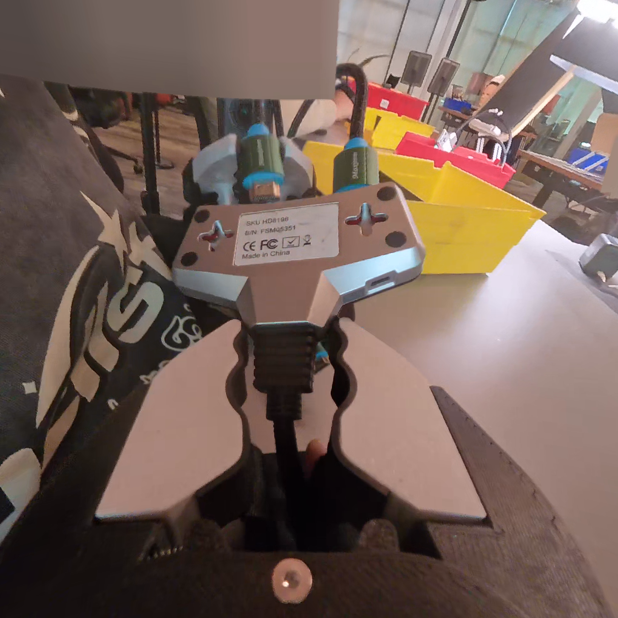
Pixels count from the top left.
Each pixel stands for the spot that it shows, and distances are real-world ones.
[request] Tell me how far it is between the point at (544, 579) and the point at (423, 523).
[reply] 18 mm
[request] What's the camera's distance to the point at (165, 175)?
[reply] 2809 mm
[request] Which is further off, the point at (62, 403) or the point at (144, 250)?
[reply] The point at (144, 250)
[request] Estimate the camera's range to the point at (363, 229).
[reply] 139 mm
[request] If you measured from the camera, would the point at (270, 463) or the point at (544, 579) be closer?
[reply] The point at (544, 579)
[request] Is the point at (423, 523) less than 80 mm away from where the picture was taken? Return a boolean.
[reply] True
